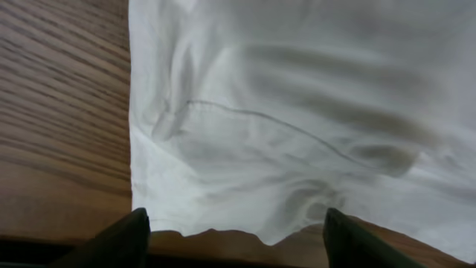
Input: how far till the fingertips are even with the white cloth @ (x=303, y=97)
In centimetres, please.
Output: Roughly 7.3 cm.
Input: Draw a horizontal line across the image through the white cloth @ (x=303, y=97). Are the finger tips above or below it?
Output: Below.
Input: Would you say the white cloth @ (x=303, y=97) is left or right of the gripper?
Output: Right!
